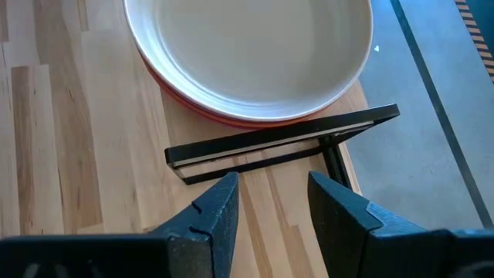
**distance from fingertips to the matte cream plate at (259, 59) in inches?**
Approx. 5.4 in.

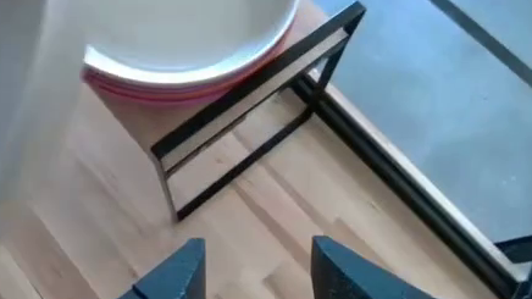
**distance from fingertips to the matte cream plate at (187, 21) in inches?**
Approx. 9.3 in.

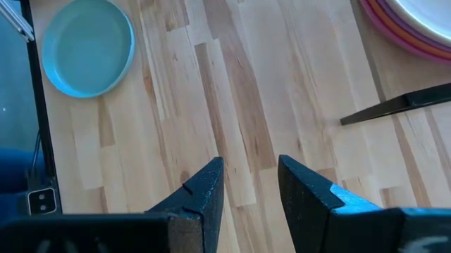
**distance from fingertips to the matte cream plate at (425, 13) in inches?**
Approx. 7.0 in.

